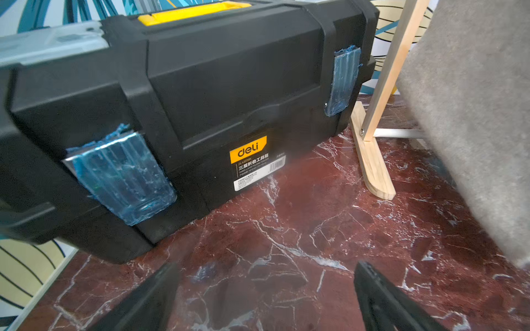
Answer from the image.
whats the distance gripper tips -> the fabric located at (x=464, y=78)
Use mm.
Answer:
~270mm
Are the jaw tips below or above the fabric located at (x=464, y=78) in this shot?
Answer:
below
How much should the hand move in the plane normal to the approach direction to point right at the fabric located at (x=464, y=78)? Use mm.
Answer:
right 212mm / up 76mm
